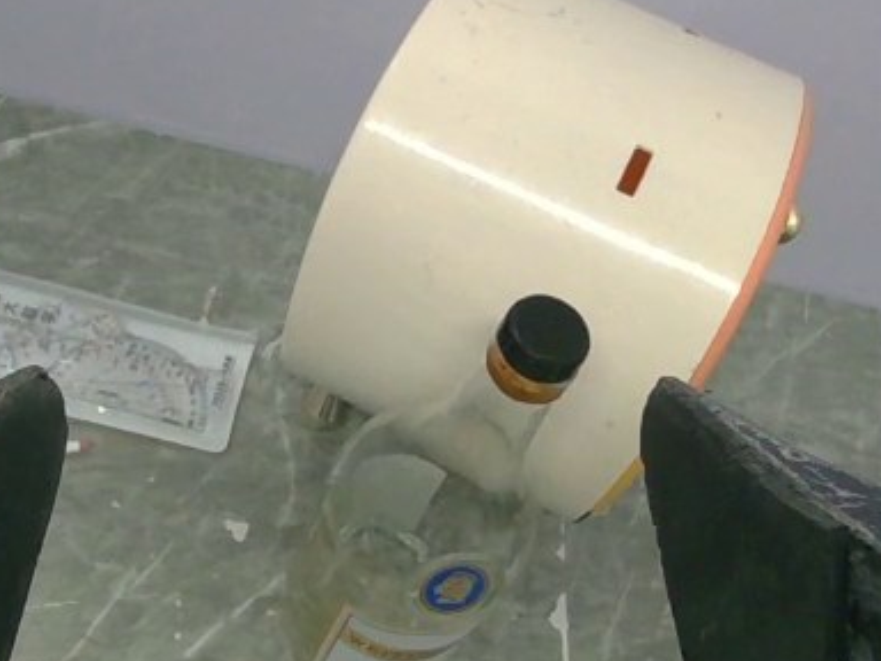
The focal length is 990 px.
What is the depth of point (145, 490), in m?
0.512
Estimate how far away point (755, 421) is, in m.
0.648
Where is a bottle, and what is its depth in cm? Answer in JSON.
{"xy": [423, 531], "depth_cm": 36.3}
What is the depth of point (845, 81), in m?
0.611
